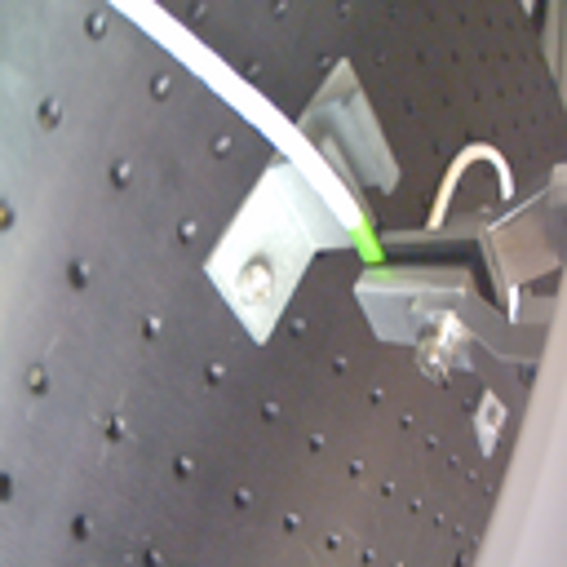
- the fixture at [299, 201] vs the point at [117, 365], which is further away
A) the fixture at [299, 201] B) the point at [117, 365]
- A
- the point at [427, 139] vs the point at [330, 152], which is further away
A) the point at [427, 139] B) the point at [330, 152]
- A
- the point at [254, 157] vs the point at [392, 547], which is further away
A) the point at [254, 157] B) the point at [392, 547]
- B
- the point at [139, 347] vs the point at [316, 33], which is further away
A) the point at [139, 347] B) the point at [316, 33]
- B
